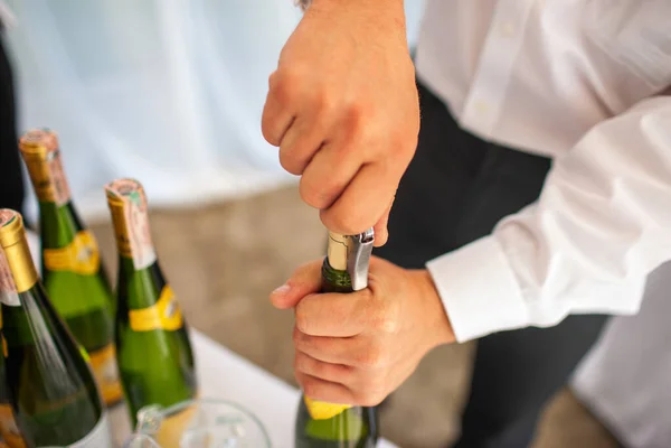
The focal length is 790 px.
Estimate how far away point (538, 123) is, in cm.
83.1
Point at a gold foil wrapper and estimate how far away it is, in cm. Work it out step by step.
Position in the image: (131, 221)
Opposite edges: (120, 179), (143, 268)
Size in the image = √((143 - 120)² + (268 - 179)²) = 92 px
Real size ≈ 7.3 cm
Distance from the camera = focal length × real size / size in the image = 790 × 7.3 / 92 = 62.7 cm
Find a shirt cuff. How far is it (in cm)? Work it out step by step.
Position in the image: (479, 290)
Opposite edges: (455, 251), (502, 329)
Size in the image = √((502 - 455)² + (329 - 251)²) = 91 px
Real size ≈ 8.2 cm
Distance from the camera = focal length × real size / size in the image = 790 × 8.2 / 91 = 71.2 cm
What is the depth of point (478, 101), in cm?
83.9
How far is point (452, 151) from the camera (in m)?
0.947
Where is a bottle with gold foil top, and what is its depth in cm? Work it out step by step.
Position in the image: (73, 261)
Opposite edges: (32, 131), (115, 402)
Size in the image = √((115 - 32)² + (402 - 131)²) = 283 px
Real size ≈ 27.2 cm
Distance from the camera = focal length × real size / size in the image = 790 × 27.2 / 283 = 75.9 cm
